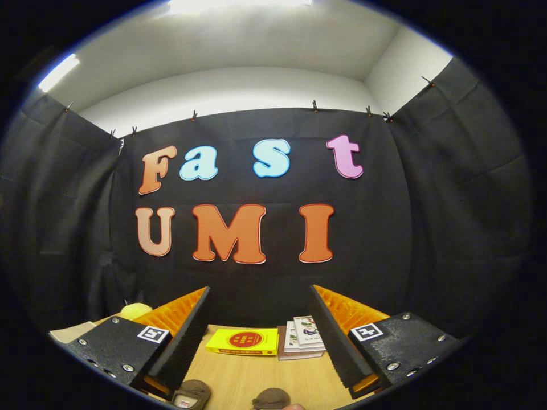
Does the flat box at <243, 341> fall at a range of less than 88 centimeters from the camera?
yes
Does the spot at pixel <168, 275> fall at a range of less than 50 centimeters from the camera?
no
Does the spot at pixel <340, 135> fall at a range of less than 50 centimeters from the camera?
no
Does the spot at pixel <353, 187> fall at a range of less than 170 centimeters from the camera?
yes
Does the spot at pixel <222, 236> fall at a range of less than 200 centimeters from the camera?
yes
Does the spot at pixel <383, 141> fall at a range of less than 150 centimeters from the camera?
yes
